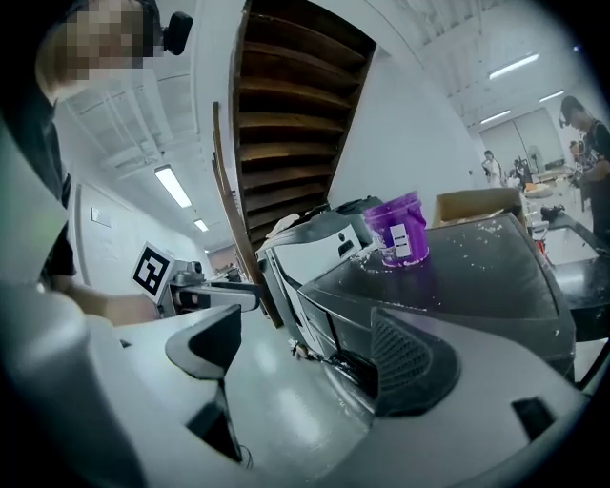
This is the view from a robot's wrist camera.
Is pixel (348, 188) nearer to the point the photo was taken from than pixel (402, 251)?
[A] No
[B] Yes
A
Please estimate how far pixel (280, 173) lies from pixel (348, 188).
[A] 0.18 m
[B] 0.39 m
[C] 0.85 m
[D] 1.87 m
C
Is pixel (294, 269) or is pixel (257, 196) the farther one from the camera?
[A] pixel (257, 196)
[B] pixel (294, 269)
A
